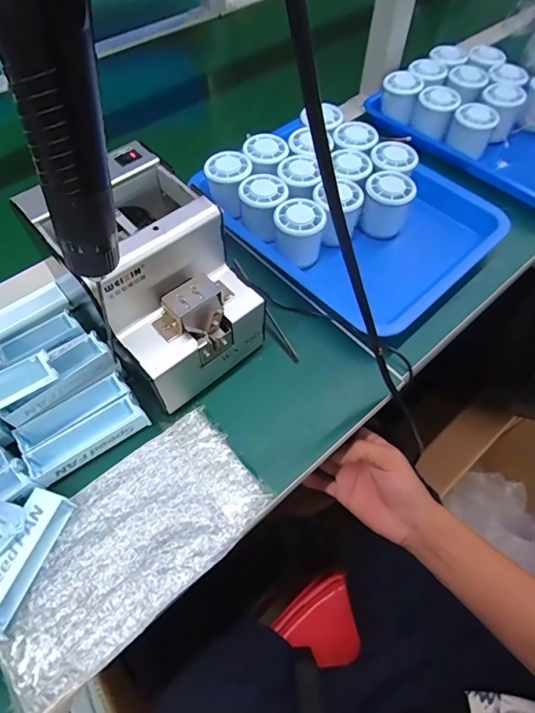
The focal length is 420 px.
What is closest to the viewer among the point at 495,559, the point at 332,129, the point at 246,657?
the point at 495,559

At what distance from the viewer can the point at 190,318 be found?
345 mm

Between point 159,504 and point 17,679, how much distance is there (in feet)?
0.479

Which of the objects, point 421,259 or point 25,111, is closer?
point 25,111

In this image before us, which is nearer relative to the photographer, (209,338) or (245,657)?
(209,338)

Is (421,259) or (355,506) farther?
(421,259)

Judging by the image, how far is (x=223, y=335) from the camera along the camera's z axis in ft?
1.219

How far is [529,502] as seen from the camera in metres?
0.996

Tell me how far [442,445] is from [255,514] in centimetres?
65.5

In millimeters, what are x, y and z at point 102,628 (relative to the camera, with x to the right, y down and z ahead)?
(-123, 203, 311)

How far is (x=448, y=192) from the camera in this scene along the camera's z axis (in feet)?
1.753

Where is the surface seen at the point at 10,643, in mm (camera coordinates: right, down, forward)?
(-187, 208, 304)

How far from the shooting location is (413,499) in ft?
1.315

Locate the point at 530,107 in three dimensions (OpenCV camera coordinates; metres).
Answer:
(0.386, -0.365, 0.615)

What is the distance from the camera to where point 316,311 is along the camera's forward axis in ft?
1.534

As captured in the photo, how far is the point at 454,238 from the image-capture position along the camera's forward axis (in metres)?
0.546

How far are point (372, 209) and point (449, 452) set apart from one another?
1.992ft

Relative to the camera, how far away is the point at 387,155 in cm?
51.5

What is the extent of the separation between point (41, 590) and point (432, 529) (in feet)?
1.120

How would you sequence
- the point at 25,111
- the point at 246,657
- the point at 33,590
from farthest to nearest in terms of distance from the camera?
1. the point at 246,657
2. the point at 33,590
3. the point at 25,111

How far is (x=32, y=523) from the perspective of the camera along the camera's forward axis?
0.326 metres

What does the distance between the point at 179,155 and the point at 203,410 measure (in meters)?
0.439

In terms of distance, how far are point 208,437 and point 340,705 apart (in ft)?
1.010
